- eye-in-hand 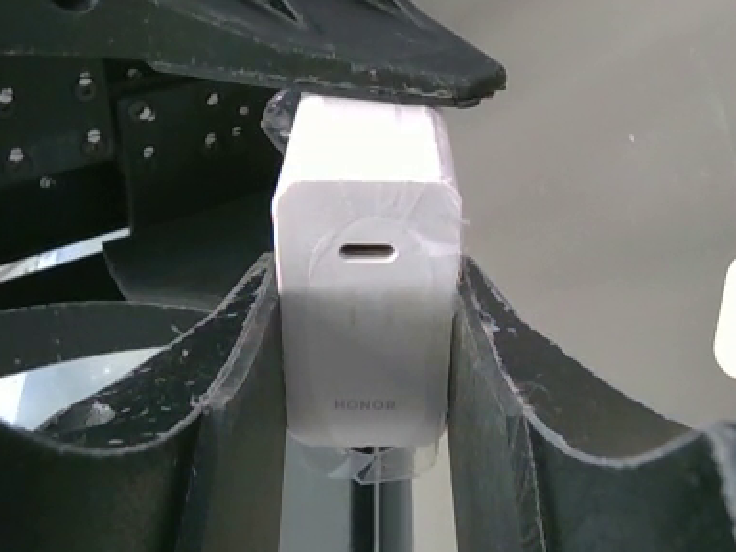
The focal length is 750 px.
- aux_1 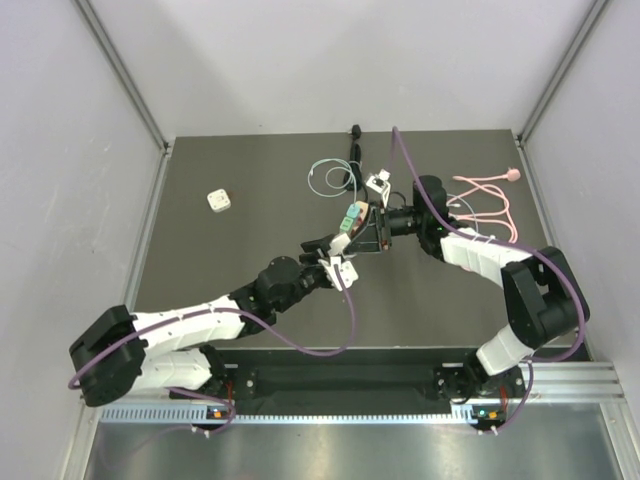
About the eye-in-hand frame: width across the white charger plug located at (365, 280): 29 mm
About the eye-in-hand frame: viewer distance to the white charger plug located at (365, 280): 119 mm
